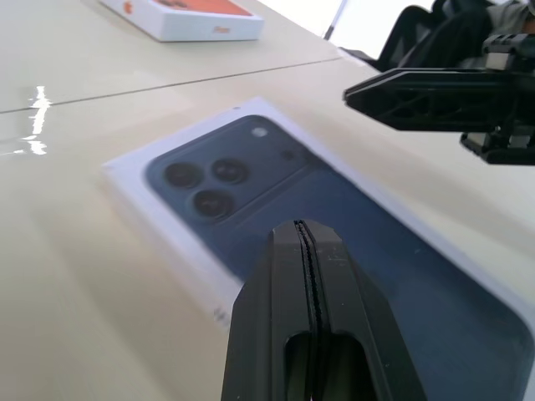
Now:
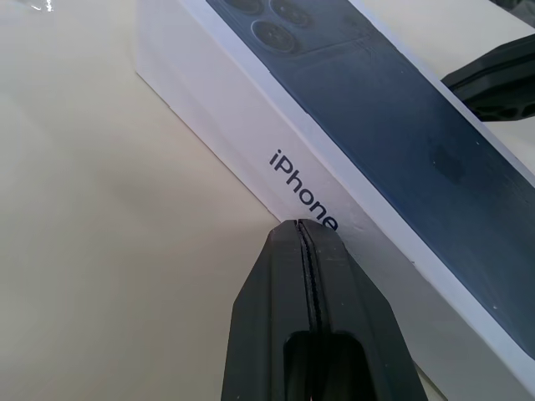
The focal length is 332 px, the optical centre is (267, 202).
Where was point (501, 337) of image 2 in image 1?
out of view
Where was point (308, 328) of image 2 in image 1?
on the gripper
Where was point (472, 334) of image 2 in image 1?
out of view
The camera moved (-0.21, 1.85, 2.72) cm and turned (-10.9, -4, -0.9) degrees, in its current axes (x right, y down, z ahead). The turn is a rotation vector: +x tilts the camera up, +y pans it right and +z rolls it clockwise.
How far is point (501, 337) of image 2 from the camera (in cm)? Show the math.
Match in image 1: out of view, so can't triangulate
Depth by eye ≈ 7.8 cm
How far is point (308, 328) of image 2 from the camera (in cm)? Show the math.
Match in image 1: it moves with the camera, so can't triangulate
Depth by eye ≈ 5.7 cm
